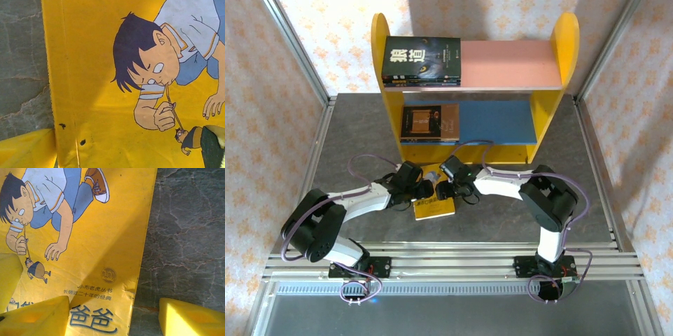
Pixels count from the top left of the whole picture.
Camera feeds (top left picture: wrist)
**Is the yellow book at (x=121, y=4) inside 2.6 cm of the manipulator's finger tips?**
No

